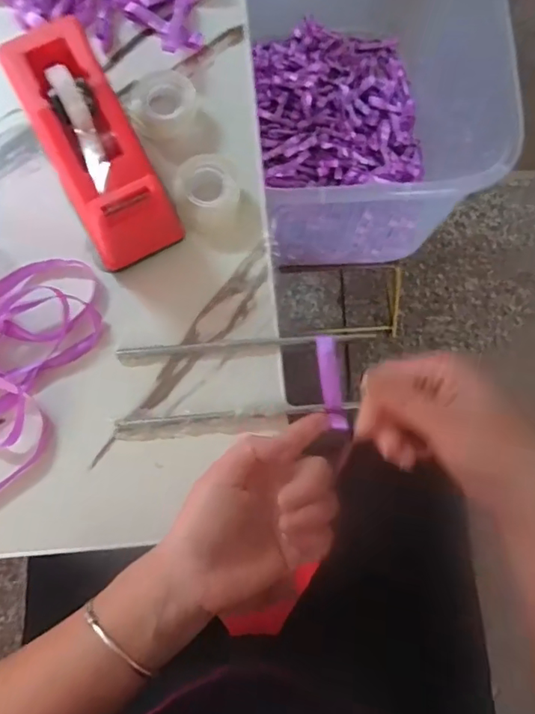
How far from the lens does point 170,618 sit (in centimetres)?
27.8

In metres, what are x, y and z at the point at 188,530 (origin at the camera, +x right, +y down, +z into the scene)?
(-0.045, 0.098, 0.291)

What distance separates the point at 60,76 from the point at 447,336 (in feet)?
3.269

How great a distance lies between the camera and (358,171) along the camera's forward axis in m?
0.782

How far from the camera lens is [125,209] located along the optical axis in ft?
1.053

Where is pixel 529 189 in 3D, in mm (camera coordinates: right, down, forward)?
(625, -398, 1312)

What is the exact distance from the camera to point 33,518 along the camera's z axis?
0.331 metres

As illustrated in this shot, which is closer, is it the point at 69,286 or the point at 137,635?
the point at 137,635

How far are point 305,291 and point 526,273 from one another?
1.727ft

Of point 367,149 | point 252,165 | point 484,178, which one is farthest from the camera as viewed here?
point 367,149

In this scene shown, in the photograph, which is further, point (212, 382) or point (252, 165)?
point (252, 165)

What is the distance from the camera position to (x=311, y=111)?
0.832 metres

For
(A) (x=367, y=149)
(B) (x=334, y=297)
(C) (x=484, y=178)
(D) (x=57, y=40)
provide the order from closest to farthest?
(D) (x=57, y=40) → (C) (x=484, y=178) → (A) (x=367, y=149) → (B) (x=334, y=297)

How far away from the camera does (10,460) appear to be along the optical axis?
0.335 metres

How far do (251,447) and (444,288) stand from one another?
1004 mm

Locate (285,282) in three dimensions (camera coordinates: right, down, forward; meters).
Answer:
(0.039, -0.168, 1.198)

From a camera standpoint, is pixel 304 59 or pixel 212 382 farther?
pixel 304 59

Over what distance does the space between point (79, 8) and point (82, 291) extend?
9.63 inches

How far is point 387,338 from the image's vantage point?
3.711ft

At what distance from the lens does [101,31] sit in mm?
416

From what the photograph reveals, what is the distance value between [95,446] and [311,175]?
581 millimetres

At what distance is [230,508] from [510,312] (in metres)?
1.064

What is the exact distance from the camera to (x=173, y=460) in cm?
35.2
